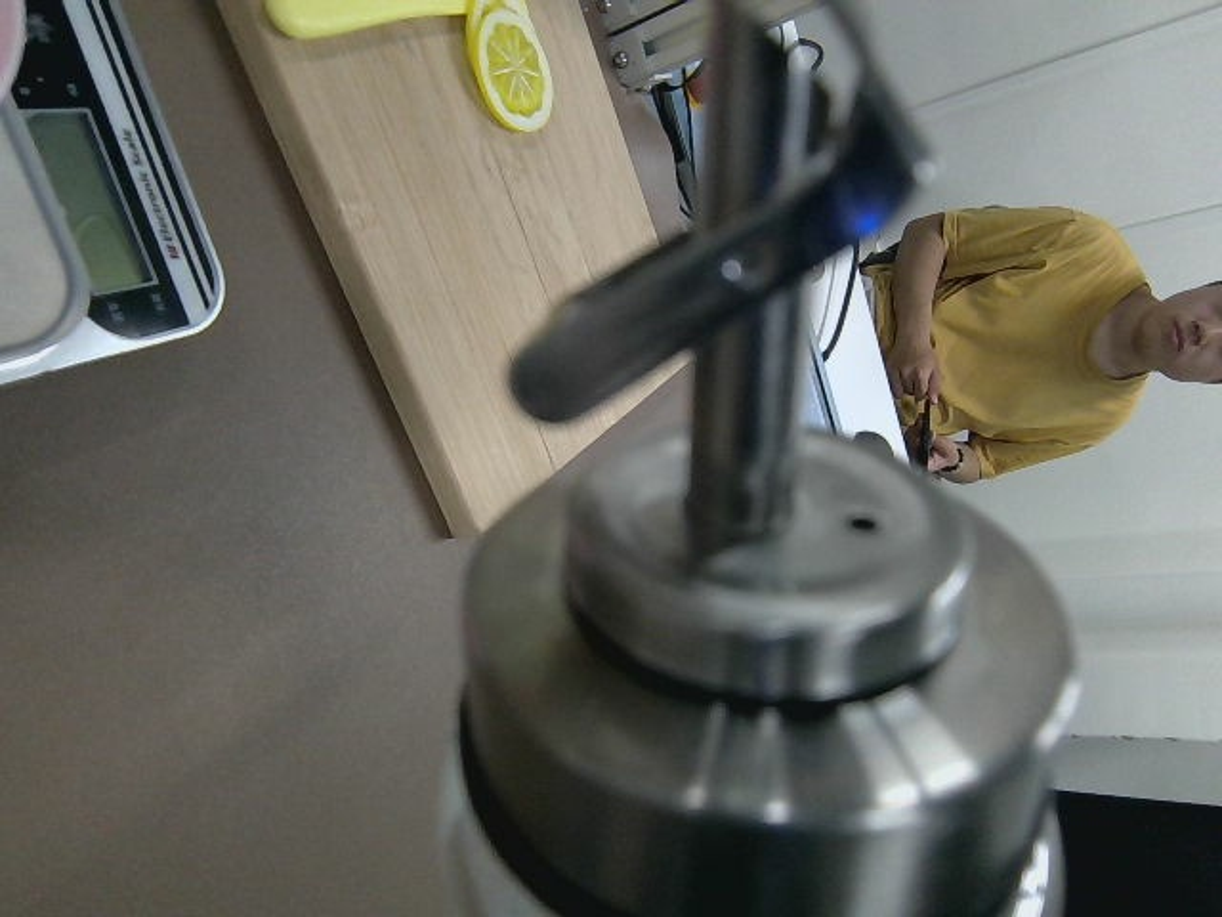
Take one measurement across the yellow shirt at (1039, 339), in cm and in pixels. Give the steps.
Actual span ~ 51.4 cm
Endpoints: (1039, 209), (1039, 461)
Apparent span = 461 - 209 = 252 px
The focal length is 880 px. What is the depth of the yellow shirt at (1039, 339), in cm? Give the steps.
Depth = focal length * actual span / apparent span = 880 * 51.4 / 252 = 179.5 cm
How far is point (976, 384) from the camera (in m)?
1.726
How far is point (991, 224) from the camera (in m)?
1.652
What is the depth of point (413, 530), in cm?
37.7
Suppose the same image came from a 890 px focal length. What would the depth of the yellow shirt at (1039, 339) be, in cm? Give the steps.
Depth = focal length * actual span / apparent span = 890 * 51.4 / 252 = 181.5 cm
